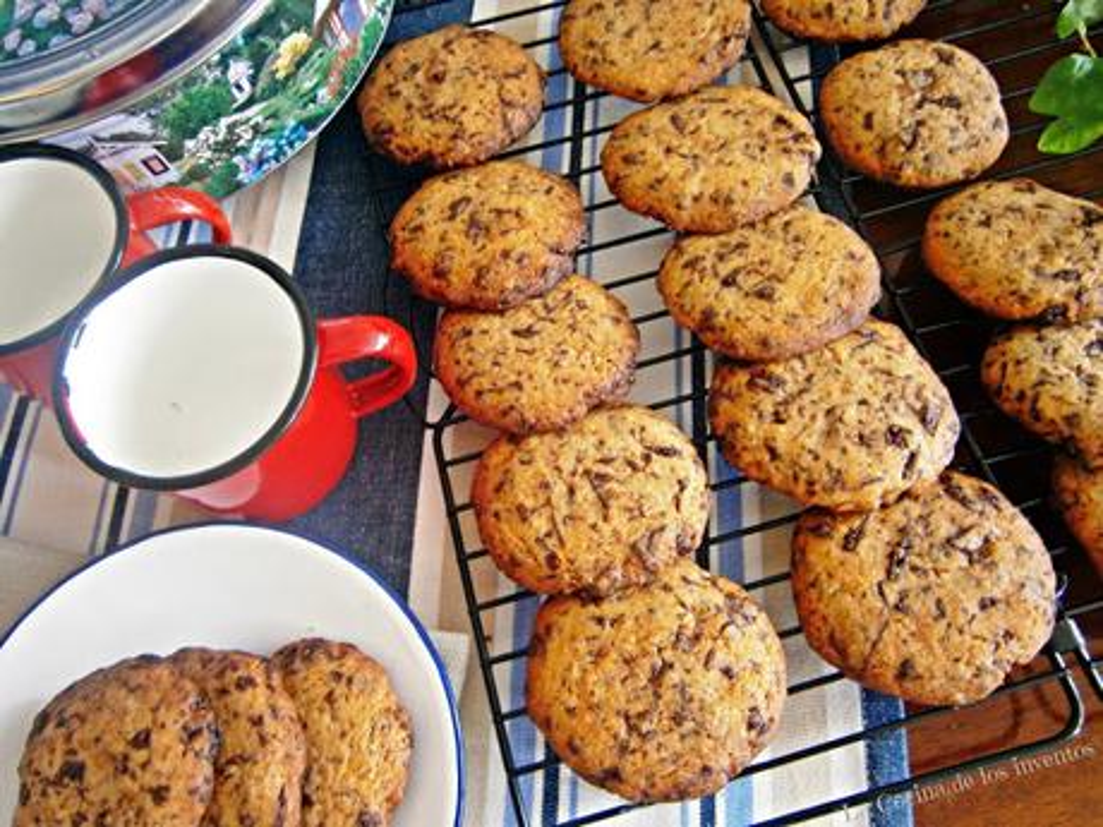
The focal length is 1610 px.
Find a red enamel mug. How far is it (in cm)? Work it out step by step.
Position in the image: (221, 384)
Opposite edges: (58, 365), (399, 399)
Apparent size = √((399 − 58)² + (399 − 365)²) = 343 px
Actual size ≈ 10.4 cm
Depth = focal length × actual size / apparent size = 1610 × 10.4 / 343 = 48.8 cm
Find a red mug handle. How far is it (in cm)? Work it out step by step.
Position in the image: (166, 214)
Opposite edges: (130, 224), (221, 209)
Apparent size = √((221 − 130)² + (224 − 209)²) = 92 px
Actual size ≈ 2.9 cm
Depth = focal length × actual size / apparent size = 1610 × 2.9 / 92 = 50.8 cm
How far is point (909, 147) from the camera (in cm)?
54.5
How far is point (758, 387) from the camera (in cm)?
50.3
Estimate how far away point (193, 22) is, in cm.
48.9
